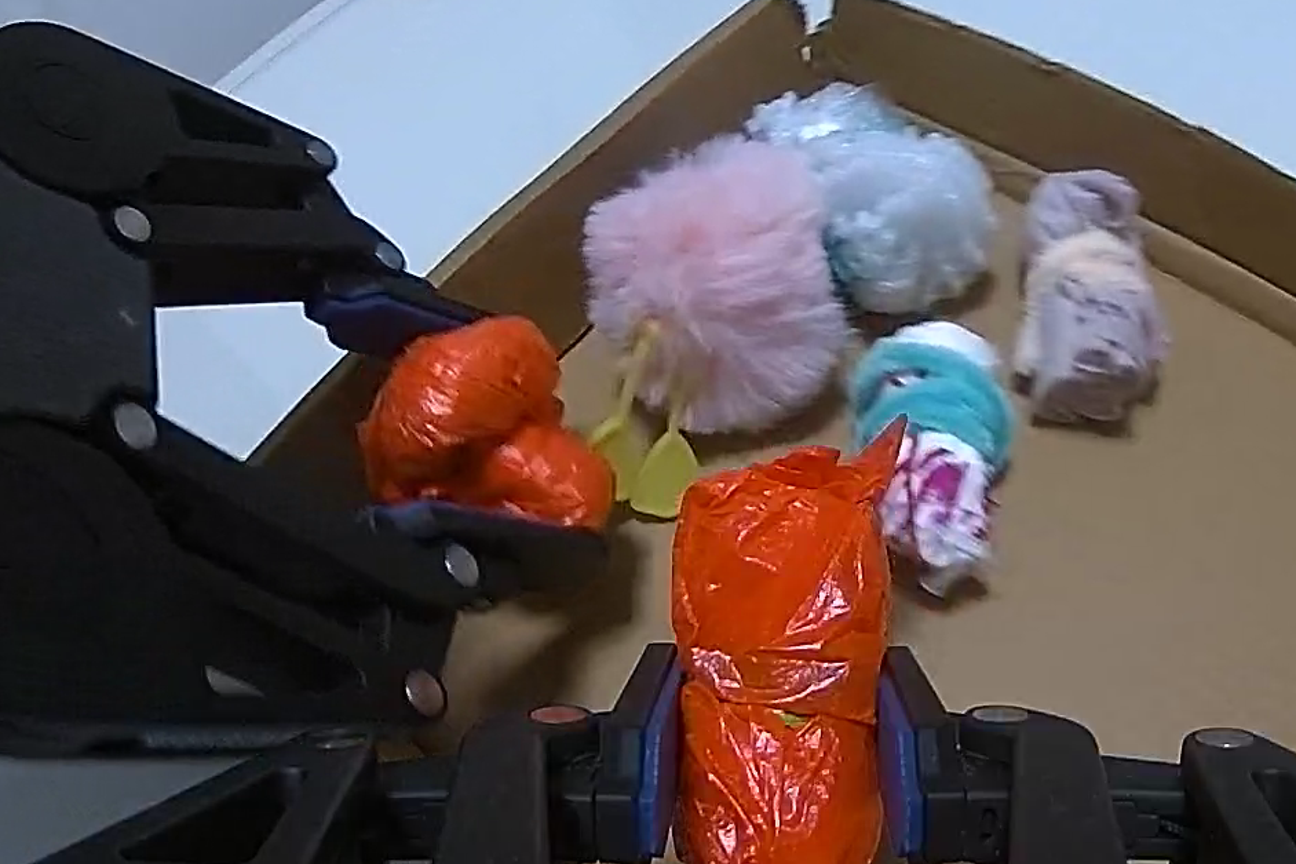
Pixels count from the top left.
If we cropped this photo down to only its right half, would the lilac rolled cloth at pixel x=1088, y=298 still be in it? yes
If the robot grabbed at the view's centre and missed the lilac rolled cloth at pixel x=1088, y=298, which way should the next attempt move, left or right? right
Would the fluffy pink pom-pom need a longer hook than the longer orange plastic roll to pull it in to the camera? yes
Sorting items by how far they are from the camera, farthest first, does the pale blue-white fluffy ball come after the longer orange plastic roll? no
